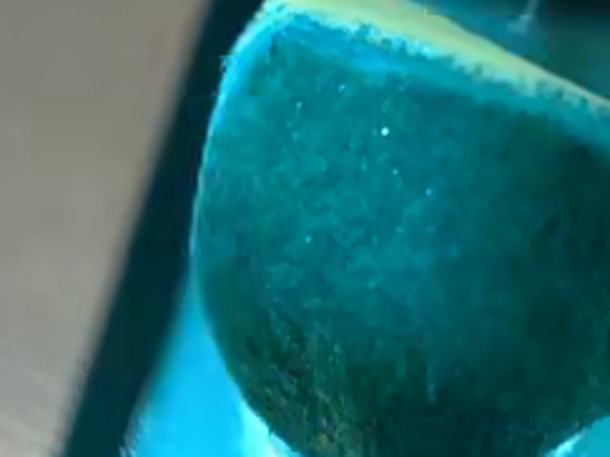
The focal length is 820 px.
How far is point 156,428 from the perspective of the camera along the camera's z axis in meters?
0.28

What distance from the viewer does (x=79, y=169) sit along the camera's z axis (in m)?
0.30

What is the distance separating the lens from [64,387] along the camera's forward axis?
29.3cm

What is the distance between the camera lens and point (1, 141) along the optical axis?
0.31 metres

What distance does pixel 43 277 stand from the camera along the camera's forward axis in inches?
11.75

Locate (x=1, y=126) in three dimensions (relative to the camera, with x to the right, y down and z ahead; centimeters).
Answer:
(-10.6, -3.6, 30.8)

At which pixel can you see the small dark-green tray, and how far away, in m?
(126, 403), 0.275 m

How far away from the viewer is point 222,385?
0.27m

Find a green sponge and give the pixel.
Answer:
[453,252]

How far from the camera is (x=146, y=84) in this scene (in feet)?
0.97

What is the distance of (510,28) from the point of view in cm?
25.7

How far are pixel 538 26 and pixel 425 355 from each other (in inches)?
8.18

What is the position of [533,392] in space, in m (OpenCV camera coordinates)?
(0.020, 0.014, 0.070)
